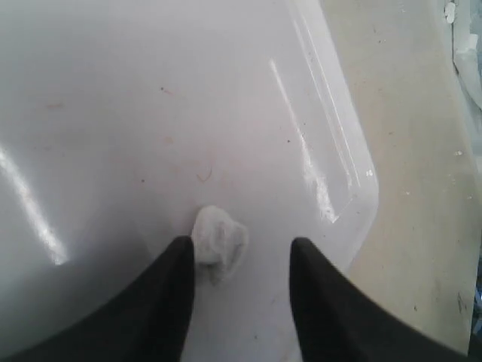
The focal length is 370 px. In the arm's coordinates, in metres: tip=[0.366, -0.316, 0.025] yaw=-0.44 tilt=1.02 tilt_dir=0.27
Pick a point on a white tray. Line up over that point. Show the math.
White tray: pixel (149, 111)
Going straight down, the gripper lands at: (185, 261)
Gap right in the image ≈ -0.018 m
Gap up in the image ≈ 0.053 m
Image right, in the arm's axes = (cos(yaw), sin(yaw)) = (cos(-0.44), sin(-0.44)) = (0.905, -0.426)
Image up, in the arm's axes = (-sin(yaw), cos(yaw)) = (0.426, 0.905)
Move = gap right · image right + gap up · image up = -0.018 · (0.905, -0.426) + 0.053 · (0.426, 0.905) = (0.006, 0.056) m
Goal = tip + move = (0.366, -0.316) + (0.006, 0.056) = (0.372, -0.260) m
Distance to move = √(0.006² + 0.056²) = 0.056 m
Already lined up (within 0.02 m)? 0.056 ≥ 0.02, so no
